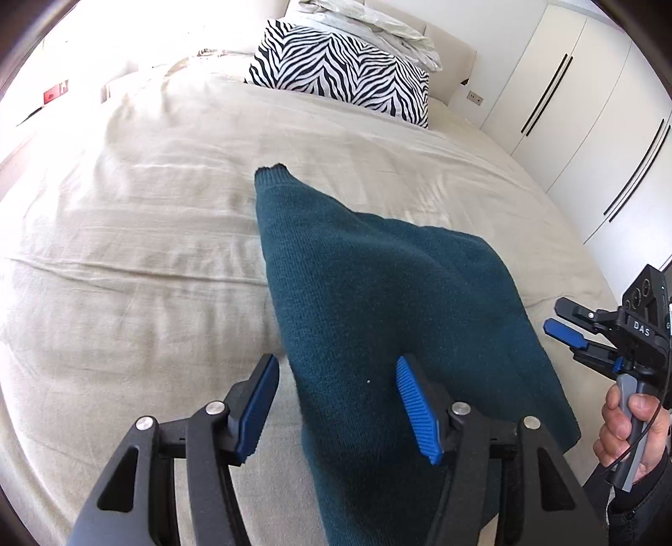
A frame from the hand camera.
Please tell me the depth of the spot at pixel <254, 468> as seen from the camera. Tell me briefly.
Seen from the camera, the spot at pixel <254, 468> lies at a depth of 11.3 cm.
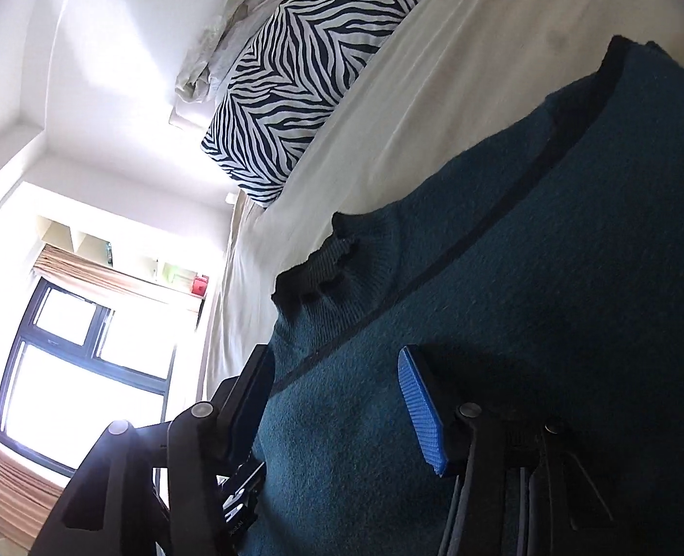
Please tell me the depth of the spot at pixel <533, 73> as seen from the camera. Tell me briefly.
Seen from the camera, the spot at pixel <533, 73> lies at a depth of 11.6 cm.
